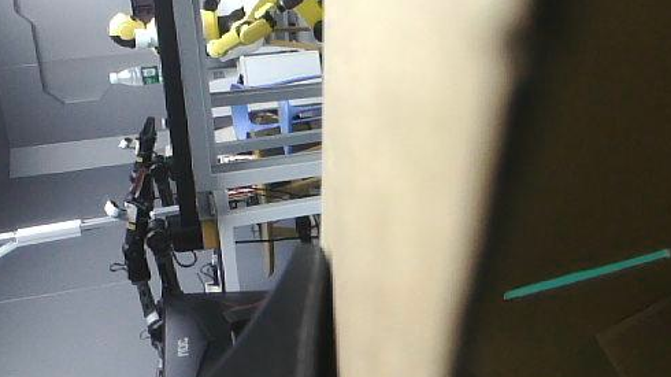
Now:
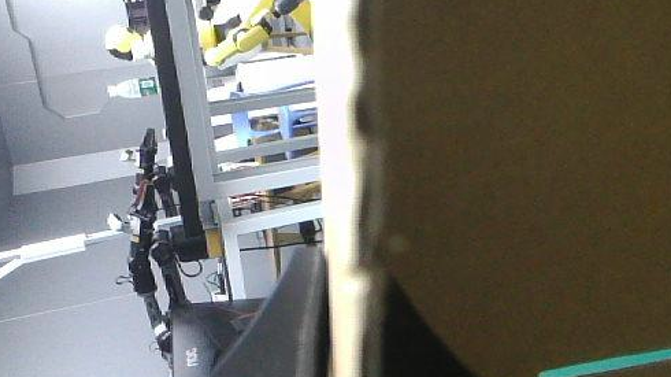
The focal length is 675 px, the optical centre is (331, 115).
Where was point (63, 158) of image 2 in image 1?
[61, 143]
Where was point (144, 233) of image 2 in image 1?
[140, 221]
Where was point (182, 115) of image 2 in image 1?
[183, 105]
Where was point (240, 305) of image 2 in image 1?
[233, 297]
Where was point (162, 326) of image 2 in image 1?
[154, 315]
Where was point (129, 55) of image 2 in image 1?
[131, 43]
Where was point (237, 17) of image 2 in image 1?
[241, 9]
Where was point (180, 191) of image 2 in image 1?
[177, 180]
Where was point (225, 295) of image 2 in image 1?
[218, 286]
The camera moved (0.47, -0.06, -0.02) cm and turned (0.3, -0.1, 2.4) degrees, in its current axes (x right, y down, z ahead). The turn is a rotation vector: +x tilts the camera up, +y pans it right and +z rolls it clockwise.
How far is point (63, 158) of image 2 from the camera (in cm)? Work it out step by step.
Match in image 1: (61, 143)
Lens distortion: small
Corrected for the turn = (61, 143) rotated by (-0.3, 0.1, -2.4) degrees = (64, 158)
Shift in x = 64 − 63 = 1 px, too small to triangulate
Depth ≈ 577.7 cm
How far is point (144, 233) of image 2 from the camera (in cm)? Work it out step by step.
Match in image 1: (140, 221)
Lens distortion: small
Corrected for the turn = (140, 221) rotated by (-0.3, 0.1, -2.4) degrees = (146, 232)
Shift in x = 146 − 144 = 2 px, too small to triangulate
Depth ≈ 191.5 cm
